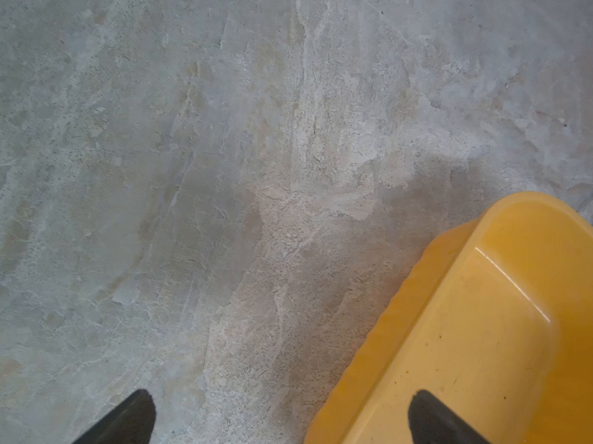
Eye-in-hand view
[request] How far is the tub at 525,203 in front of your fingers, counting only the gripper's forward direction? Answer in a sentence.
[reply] The axial distance from the jaws to the tub at 525,203 is 4.0 inches.
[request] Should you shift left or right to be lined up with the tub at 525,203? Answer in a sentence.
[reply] Aligning the TCP with the tub at 525,203 requires a shift to the right.
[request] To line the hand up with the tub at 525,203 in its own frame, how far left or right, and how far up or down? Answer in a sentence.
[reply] The alignment correction needed for the tub at 525,203 in the end effector's frame is 6.1 inches right and 1.3 inches up.
